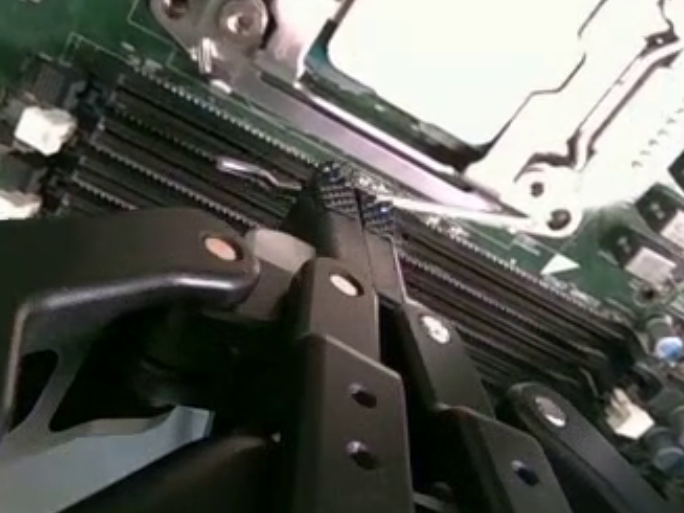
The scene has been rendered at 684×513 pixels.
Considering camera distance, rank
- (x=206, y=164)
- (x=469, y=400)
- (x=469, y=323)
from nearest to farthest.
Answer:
(x=469, y=400) → (x=206, y=164) → (x=469, y=323)

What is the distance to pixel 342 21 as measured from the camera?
0.156 m

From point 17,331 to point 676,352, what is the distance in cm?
16.4

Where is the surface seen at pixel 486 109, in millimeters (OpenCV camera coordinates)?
(28, -29, 166)

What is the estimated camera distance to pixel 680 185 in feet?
0.599

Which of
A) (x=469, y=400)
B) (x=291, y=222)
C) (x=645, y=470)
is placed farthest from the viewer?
(x=645, y=470)

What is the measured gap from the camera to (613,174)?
183 millimetres

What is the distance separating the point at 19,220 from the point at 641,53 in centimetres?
12.3

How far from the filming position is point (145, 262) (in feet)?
0.329

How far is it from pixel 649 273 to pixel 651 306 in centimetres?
1.7

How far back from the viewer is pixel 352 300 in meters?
0.116

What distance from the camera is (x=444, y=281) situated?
194mm

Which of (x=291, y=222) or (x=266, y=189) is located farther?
(x=266, y=189)

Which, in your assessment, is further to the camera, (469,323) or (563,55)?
(469,323)

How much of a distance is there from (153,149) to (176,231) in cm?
6.7

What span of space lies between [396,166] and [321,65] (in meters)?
0.029

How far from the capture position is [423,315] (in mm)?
128

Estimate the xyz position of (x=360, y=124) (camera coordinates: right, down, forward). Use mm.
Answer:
(4, -27, 171)

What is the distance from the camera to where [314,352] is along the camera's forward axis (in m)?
0.096

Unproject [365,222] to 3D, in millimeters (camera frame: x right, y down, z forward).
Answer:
(4, -6, 149)

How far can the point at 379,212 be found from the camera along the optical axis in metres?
0.156

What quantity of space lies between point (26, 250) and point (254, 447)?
0.110 ft

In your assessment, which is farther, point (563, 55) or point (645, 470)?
point (645, 470)
